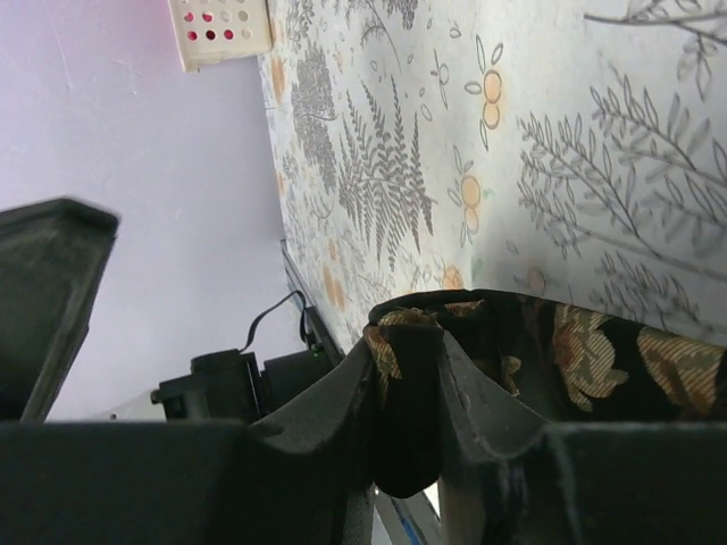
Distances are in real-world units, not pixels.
[request] Distance from the spot at pixel x=499, y=319 to the spot at pixel x=26, y=164?
[reply] I get 26.1 in.
[request] Find the distance between the spot at pixel x=561, y=33 and the camera.
[reply] The camera is 4.3 in from the spot at pixel x=561, y=33.
[request] Under 6 in from the camera, the spot at pixel x=498, y=402?
[reply] yes
[request] In terms of distance to the camera, which is greater: the spot at pixel x=26, y=164 or the spot at pixel x=66, y=216?
[reply] The spot at pixel x=26, y=164 is further.
[request] How far away from the viewer does the spot at pixel x=499, y=319 sit?
[reply] The camera is 5.8 in from the spot at pixel x=499, y=319.
[request] How far does the spot at pixel x=66, y=216 sit from the spot at pixel x=561, y=33?
[reply] I'd say 4.7 in.
